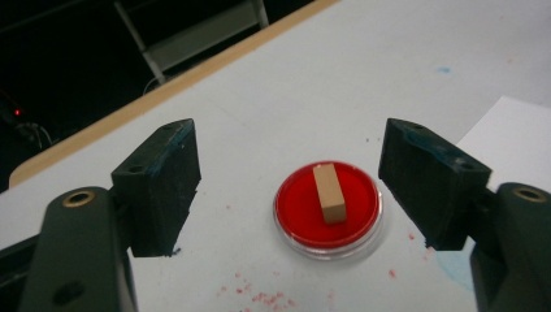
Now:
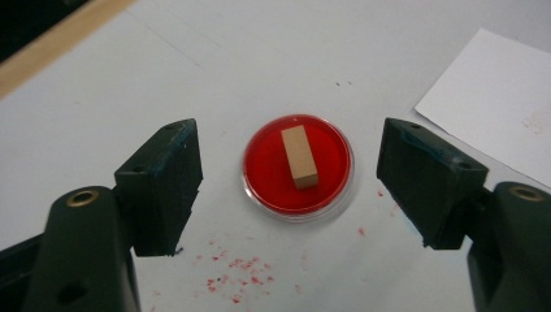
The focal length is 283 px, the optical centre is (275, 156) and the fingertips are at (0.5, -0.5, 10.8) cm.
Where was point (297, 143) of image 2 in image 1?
[326, 177]
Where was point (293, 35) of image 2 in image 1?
[327, 102]
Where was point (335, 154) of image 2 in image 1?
[364, 192]
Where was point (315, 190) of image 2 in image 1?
[343, 225]
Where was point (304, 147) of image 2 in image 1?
[333, 181]
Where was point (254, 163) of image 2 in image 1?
[285, 200]
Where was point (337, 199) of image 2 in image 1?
[366, 237]
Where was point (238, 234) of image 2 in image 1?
[264, 269]
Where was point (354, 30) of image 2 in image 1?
[382, 98]
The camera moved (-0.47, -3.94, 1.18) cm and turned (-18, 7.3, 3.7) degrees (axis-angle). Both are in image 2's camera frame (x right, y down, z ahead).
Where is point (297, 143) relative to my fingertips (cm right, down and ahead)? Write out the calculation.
Match in image 1: (326, 177)
Lens distortion: small
Corrected for the turn = (326, 177) rotated by (18, -7.3, -3.7) degrees = (288, 85)
Disparity in y = 85 - 143 = -58 px
Pixels from centre = 85 - 156 = -71 px
Depth = (focal length × move down - pixels from centre × move ahead) / disparity = (283 × (-3.94) - (-71) × 1.18) / (-58) = (-1115.02 - (-83.78)) / (-58) = -1031.24 / (-58) = 17.8 cm
Right of the camera = (x - centre x) × depth / focal length = (297 - 275) × 17.8 / 283 = 1.4 cm
Down from the camera = (y - centre y) × depth / focal length = (143 - 156) × 17.8 / 283 = -0.8 cm
From the fingertips = (right, down, depth) - fingertips = (1.4, -0.8, 17.8) - (0.5, -0.5, 10.8) = (0.9, -0.3, 7.0) cm
Would closing now pinch that exact spot? no
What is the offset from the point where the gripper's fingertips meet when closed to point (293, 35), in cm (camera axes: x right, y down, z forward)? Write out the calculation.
Match in image 1: (327, 102)
Lens distortion: small
Corrected for the turn = (327, 102) rotated by (18, -7.3, -3.7) degrees = (287, 0)
Disparity in y = 0 - 35 = -35 px
Pixels from centre = 0 - 156 = -156 px
Depth = (focal length × move down - pixels from centre × move ahead) / disparity = (283 × (-3.94) - (-156) × 1.18) / (-35) = (-1115.02 - (-184.08)) / (-35) = -930.94 / (-35) = 26.6 cm
Right of the camera = (x - centre x) × depth / focal length = (293 - 275) × 26.6 / 283 = 1.7 cm
Down from the camera = (y - centre y) × depth / focal length = (35 - 156) × 26.6 / 283 = -11.4 cm
From the fingertips = (right, down, depth) - fingertips = (1.7, -11.4, 26.6) - (0.5, -0.5, 10.8) = (1.2, -10.9, 15.8) cm
Would closing now pinch that exact spot? no
